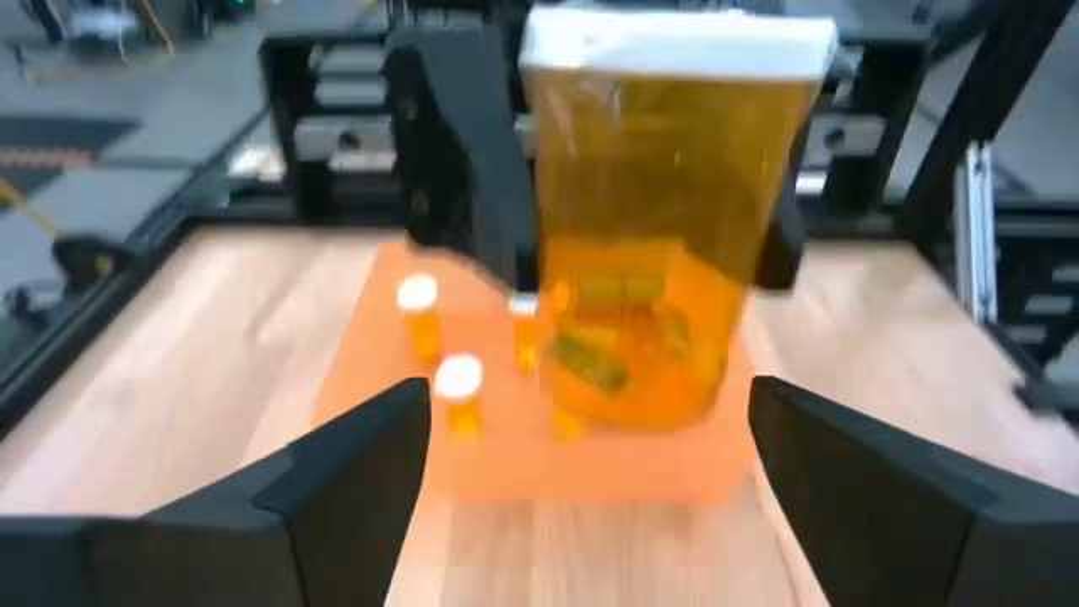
the white cap at 459,376, width
Give it in cm. Tell me briefly. Answer: The estimated width of the white cap at 459,376 is 2.6 cm.
